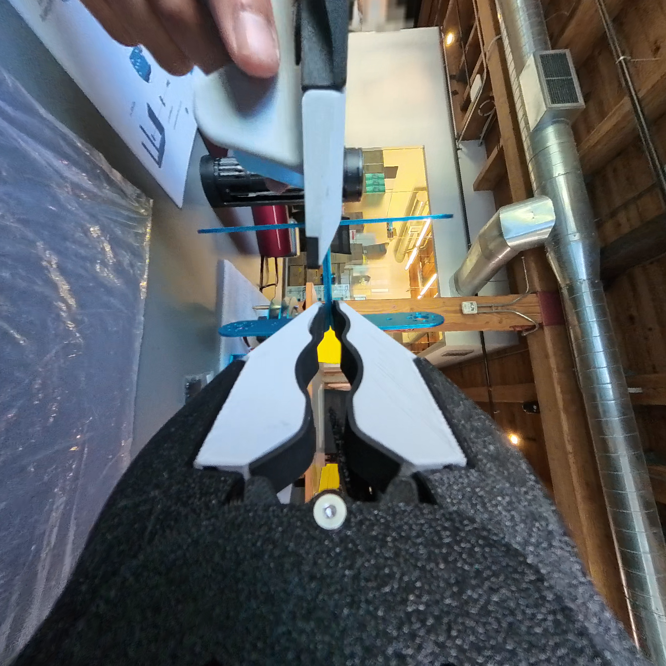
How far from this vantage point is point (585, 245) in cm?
229.9

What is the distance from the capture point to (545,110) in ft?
8.171

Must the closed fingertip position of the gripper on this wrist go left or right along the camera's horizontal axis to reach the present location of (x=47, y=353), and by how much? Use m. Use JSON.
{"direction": "left", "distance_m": 0.147}

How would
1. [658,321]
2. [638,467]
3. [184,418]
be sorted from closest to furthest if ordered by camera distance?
[184,418] < [638,467] < [658,321]

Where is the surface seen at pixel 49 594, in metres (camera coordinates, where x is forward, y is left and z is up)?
(0.142, 0.144, -0.133)

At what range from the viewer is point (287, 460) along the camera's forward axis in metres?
0.069

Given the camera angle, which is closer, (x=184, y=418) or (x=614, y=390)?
(x=184, y=418)

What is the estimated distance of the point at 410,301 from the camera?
107.65 inches

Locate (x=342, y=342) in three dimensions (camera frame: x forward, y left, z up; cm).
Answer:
(10.4, -0.4, -0.4)

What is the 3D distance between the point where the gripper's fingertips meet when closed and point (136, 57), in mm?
254

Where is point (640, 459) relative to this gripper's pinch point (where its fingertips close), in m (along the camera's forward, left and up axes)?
(1.809, -2.160, -0.905)

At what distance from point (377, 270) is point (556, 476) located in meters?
3.375

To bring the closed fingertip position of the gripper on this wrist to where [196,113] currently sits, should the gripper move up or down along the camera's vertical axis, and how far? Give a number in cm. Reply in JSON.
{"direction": "up", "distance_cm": 7.1}

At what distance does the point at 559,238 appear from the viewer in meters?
2.420

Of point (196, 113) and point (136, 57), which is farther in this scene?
point (136, 57)

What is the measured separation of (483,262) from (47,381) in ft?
11.969

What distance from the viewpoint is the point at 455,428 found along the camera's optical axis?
0.071 meters

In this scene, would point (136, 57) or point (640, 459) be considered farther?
point (640, 459)

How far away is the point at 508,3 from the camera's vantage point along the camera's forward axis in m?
3.076

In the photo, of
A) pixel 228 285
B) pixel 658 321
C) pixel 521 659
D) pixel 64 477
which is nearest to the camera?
pixel 521 659

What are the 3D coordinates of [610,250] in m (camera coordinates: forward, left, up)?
(2.260, -2.245, 0.666)

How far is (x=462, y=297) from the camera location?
2.713 metres

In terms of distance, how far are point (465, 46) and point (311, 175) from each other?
7212 mm

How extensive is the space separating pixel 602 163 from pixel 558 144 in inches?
22.60

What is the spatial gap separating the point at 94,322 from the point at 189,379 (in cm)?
11.6

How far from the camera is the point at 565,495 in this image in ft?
7.960

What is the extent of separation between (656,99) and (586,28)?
1216mm
